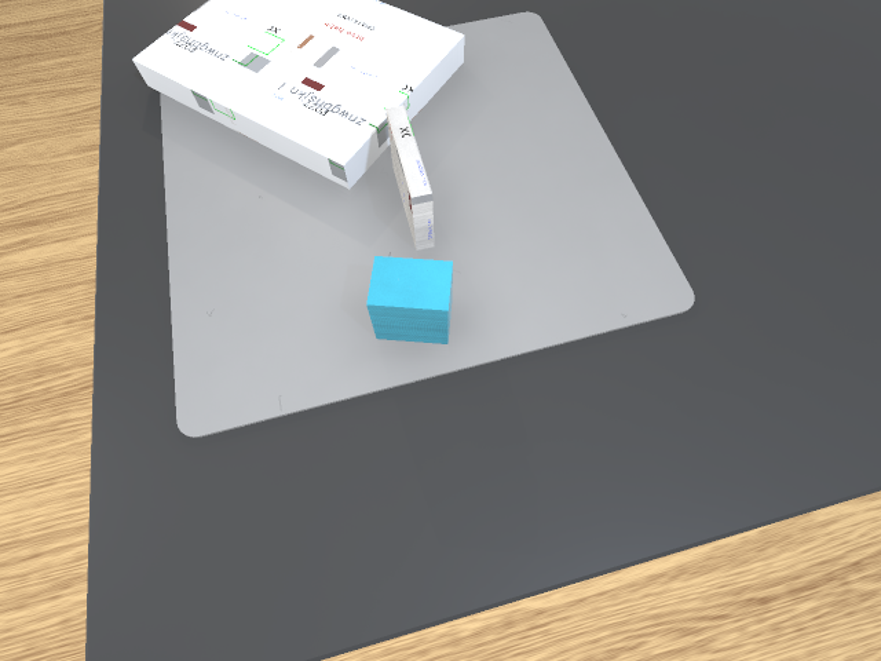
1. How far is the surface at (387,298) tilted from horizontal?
1 degree
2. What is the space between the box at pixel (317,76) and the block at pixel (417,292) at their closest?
8.2 centimetres
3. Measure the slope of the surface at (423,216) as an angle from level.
90 degrees
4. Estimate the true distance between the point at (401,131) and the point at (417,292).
10.0 centimetres
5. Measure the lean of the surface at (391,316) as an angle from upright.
0 degrees
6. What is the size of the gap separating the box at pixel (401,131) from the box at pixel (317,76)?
1.4 centimetres
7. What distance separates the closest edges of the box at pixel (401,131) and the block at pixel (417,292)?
3.2 centimetres
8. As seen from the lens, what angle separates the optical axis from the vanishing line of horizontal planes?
64 degrees
